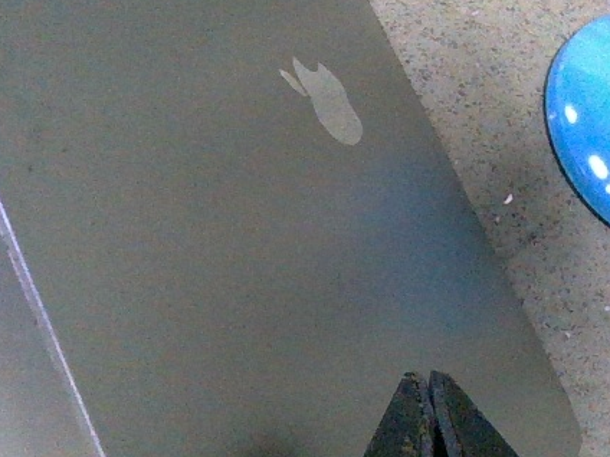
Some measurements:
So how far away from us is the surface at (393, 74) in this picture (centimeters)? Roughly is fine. 27 cm.
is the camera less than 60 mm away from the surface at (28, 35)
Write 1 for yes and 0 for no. 0
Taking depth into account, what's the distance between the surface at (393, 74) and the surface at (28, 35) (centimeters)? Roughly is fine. 18 cm.
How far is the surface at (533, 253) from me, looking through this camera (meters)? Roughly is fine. 0.27 m.
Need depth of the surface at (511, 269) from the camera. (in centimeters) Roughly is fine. 27 cm.
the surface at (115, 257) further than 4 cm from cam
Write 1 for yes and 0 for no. 1
